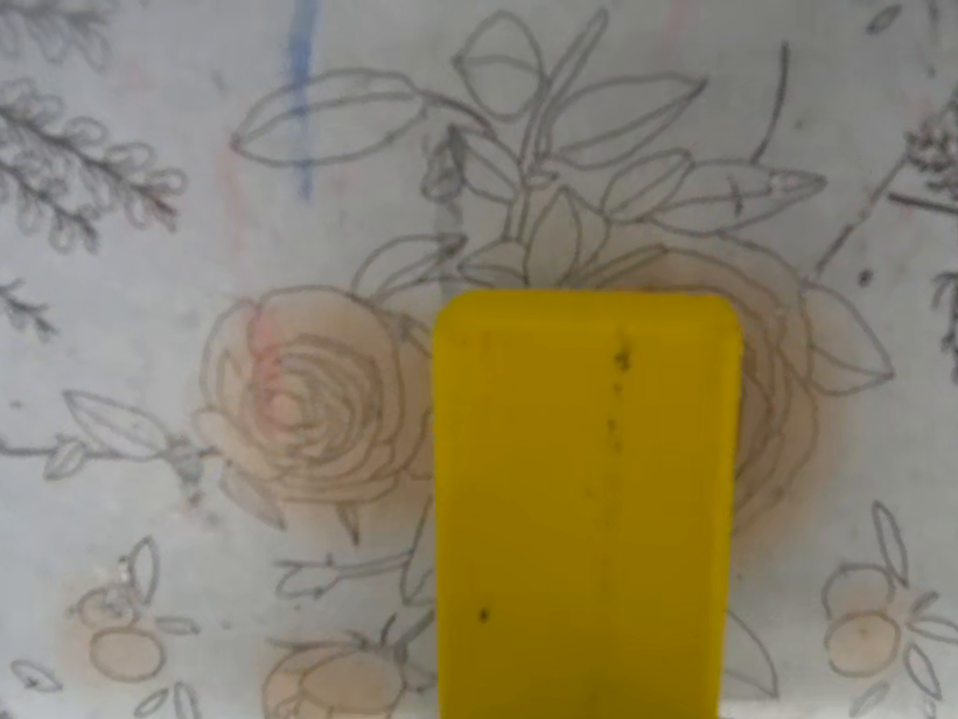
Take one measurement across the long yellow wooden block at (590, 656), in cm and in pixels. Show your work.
Physical size ≈ 2.9 cm
Opposite edges: (439, 656), (720, 656)
Size in pixels = 720 − 439 = 281 px
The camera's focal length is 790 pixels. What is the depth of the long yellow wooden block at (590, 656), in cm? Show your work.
Distance from the camera = focal length × physical size ÷ size in pixels = 790 × 2.9 ÷ 281 = 8.2 cm
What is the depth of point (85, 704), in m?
0.102
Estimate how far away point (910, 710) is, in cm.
11.3
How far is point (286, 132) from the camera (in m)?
0.083
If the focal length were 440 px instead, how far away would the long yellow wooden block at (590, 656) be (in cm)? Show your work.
Distance from the camera = focal length × physical size ÷ size in pixels = 440 × 2.9 ÷ 281 = 4.5 cm
